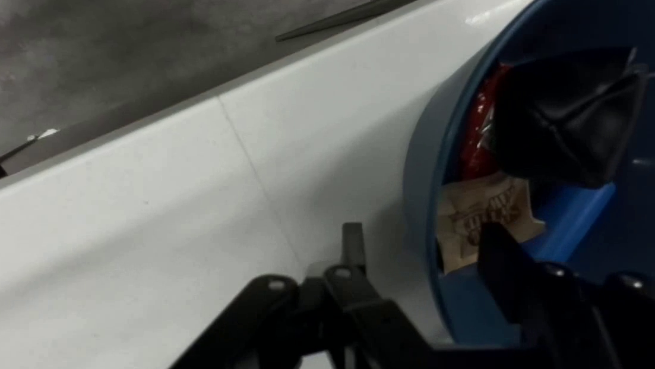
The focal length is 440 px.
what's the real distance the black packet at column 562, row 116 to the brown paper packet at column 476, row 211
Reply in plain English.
It's about 6.2 cm.
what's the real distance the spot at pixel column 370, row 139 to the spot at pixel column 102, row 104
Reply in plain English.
It's about 85.3 cm.
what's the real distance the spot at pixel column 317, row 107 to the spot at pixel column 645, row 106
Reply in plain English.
It's about 16.2 cm.
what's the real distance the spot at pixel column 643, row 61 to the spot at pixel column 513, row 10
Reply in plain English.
It's about 6.3 cm.
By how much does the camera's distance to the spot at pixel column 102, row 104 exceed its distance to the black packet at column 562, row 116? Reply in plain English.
The spot at pixel column 102, row 104 is farther by 73.1 cm.
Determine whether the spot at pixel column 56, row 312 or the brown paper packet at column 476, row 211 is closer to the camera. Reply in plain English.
Pretty sure it's the spot at pixel column 56, row 312.
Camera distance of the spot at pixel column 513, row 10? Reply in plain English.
Roughly 21.4 cm.
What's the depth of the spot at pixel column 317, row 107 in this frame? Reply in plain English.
Roughly 18.6 cm from the viewpoint.
